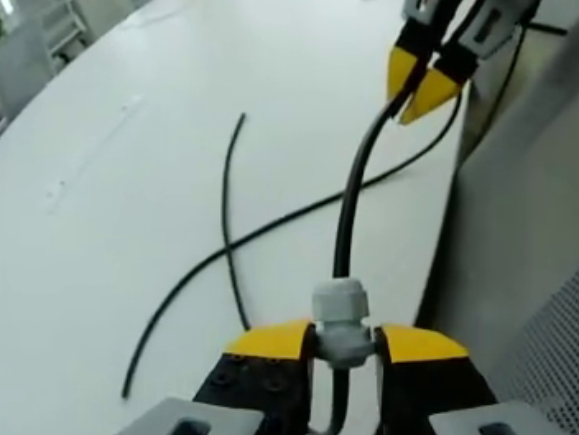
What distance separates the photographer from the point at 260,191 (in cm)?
42.0

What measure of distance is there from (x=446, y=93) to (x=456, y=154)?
0.713ft

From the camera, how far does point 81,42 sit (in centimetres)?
259.0

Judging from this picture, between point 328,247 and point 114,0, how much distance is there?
11.228 feet

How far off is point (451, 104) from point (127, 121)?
560mm

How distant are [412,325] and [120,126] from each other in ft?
1.92

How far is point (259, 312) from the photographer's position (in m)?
0.34

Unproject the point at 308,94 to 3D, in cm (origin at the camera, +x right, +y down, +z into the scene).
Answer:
(2.6, -18.5, 50.7)

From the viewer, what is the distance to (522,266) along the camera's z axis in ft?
0.70

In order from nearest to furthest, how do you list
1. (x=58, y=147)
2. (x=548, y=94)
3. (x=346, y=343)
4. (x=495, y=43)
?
(x=346, y=343) → (x=495, y=43) → (x=548, y=94) → (x=58, y=147)

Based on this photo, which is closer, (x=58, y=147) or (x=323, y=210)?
(x=323, y=210)

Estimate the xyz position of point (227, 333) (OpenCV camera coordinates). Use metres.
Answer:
(-0.063, 0.115, 0.330)

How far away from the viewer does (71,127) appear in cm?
65.6

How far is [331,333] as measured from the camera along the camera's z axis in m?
0.11

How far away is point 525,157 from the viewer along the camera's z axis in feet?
0.79

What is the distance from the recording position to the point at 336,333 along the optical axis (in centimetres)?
11.1

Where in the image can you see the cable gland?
(341, 315)

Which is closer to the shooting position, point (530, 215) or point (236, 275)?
point (530, 215)
